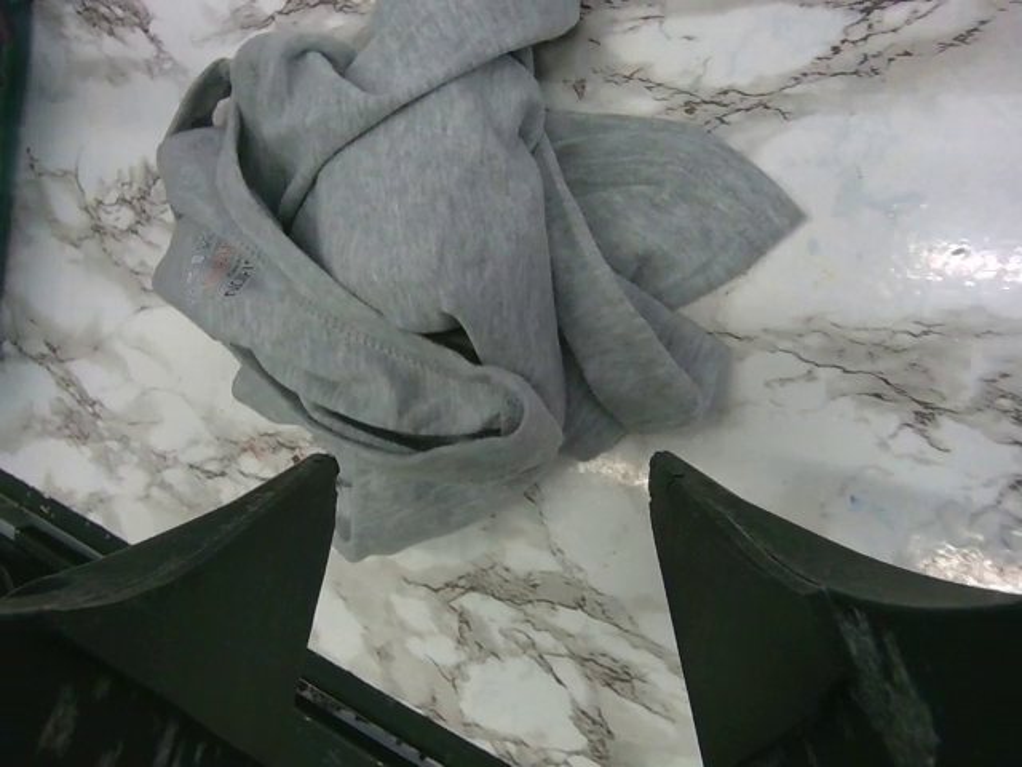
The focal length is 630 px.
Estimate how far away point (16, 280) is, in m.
0.408
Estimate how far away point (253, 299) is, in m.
0.193
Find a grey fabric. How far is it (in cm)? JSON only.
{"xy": [388, 192], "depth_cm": 18.4}
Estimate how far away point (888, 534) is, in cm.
19.5
